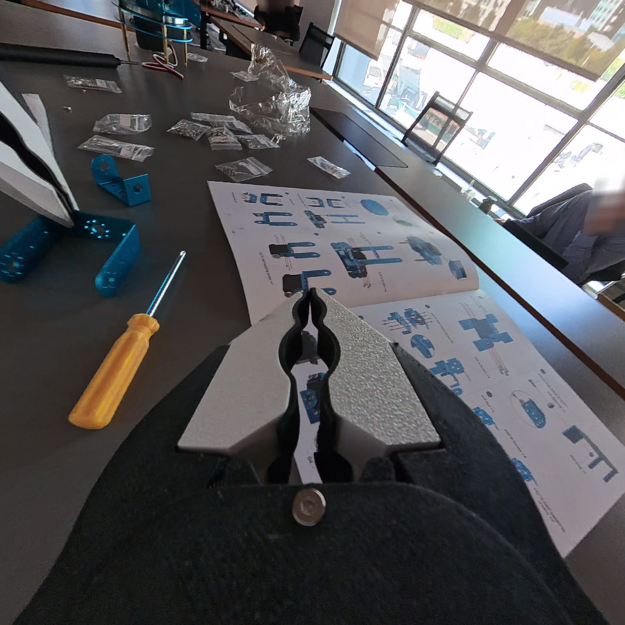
So how far away from us is the table at <40, 448> in this picture?
~132 millimeters
Which lies at a shorter distance from the camera: the spot at pixel <287, 110> or the open instruction booklet at <376, 236>?
The open instruction booklet at <376, 236>
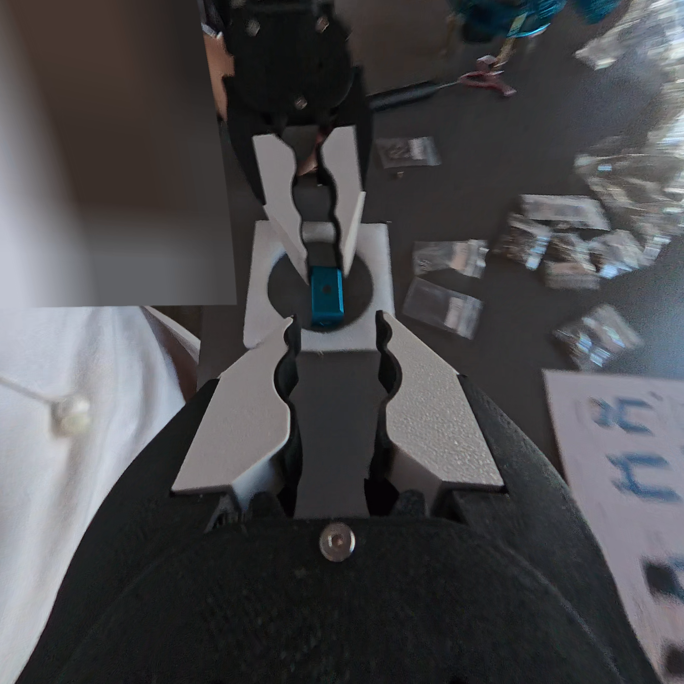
So how far away from us is the foam at <377, 252> in this picture?
~257 millimeters
Which lies at a shorter distance from the camera: the spot at pixel <100, 431> or the spot at pixel <265, 441>?
The spot at pixel <265, 441>
